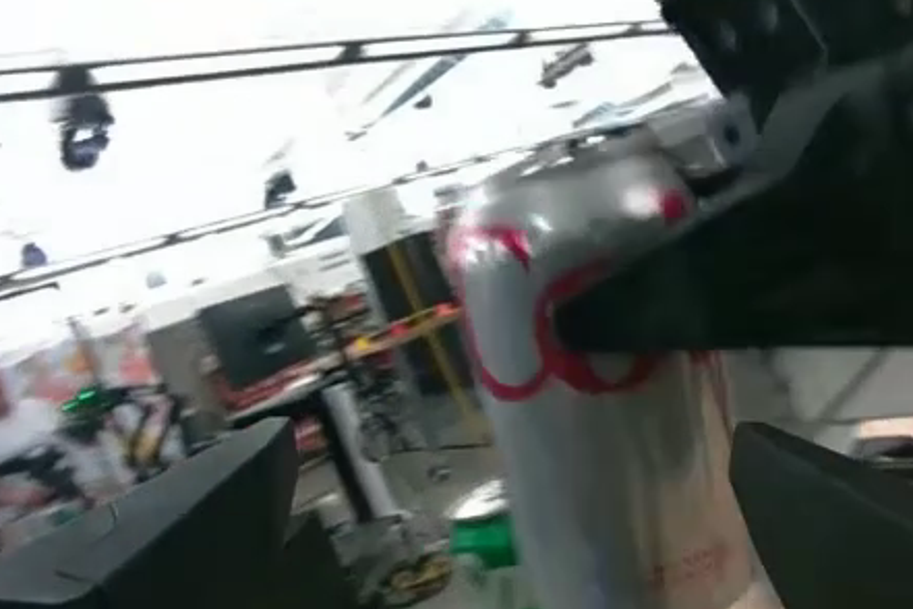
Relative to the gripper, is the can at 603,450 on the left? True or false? False
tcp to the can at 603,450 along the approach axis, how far 4.3 centimeters
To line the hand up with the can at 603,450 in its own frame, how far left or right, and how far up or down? Right: 2.5 centimeters and down: 2.5 centimeters
